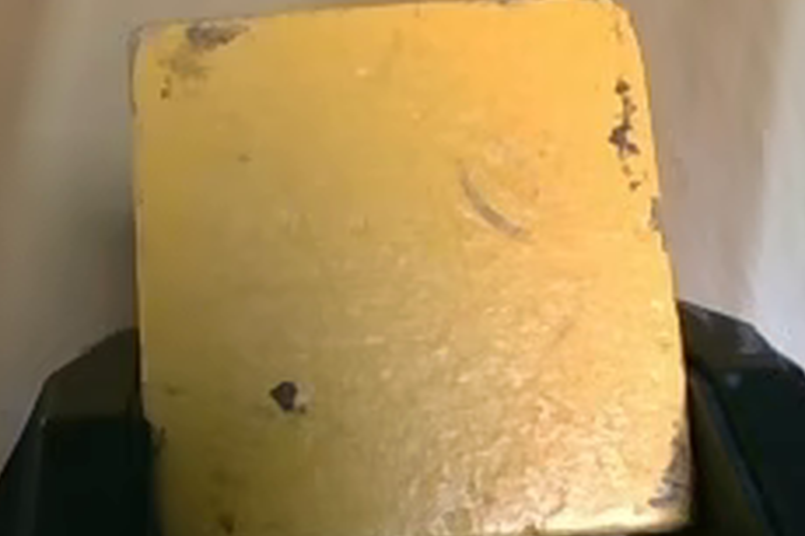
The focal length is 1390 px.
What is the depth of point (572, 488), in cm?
10.3
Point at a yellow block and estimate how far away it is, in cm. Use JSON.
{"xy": [407, 268], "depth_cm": 11.5}
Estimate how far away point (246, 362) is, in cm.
11.3
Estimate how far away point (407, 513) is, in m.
0.106
